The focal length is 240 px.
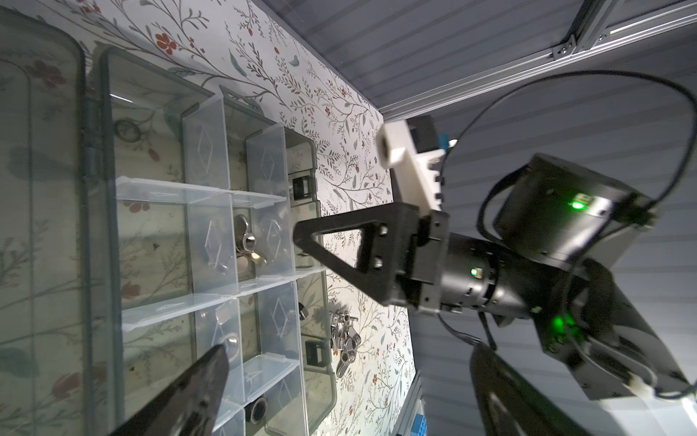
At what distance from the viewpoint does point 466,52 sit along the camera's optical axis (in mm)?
526

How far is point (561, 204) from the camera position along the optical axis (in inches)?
6.34

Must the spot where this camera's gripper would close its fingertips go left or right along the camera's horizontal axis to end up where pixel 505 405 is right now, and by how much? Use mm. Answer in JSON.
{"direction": "right", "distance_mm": 49}

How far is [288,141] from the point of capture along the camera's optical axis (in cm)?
29.3

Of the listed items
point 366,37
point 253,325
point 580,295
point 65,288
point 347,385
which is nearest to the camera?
point 65,288

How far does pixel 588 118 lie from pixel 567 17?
20.0 centimetres

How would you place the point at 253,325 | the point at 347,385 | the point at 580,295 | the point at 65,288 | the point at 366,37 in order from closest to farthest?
the point at 65,288
the point at 580,295
the point at 253,325
the point at 347,385
the point at 366,37

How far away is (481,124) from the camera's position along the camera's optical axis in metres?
0.64

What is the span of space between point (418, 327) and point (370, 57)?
67.6cm

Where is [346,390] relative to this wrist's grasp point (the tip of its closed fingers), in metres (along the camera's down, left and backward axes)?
(0.208, 0.002, -0.301)

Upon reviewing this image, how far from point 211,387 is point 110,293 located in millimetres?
93

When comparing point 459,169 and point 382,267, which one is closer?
point 382,267

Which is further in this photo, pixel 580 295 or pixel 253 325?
pixel 253 325

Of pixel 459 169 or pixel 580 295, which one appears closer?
pixel 580 295

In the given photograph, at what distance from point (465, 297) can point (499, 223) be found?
63 mm

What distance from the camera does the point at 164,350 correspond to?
186 millimetres

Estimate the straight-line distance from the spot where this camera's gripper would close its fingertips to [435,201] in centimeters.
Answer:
13.5

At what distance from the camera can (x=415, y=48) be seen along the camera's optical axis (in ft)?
1.62

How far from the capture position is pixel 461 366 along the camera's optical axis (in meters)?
0.68

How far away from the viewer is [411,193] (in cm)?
20.4

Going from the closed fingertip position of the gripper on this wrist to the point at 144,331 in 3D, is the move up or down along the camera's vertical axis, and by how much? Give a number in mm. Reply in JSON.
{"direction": "down", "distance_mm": 26}

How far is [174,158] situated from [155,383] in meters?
0.16

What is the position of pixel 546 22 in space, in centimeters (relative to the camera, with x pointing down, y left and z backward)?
(-35.3, -38.4, -47.2)

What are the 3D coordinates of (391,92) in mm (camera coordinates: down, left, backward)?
(-310, -113, -645)

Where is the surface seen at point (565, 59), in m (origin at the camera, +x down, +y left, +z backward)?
(-0.329, -0.481, -0.542)

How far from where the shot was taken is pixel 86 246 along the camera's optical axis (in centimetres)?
15.5

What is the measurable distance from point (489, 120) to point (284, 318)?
2.163 feet
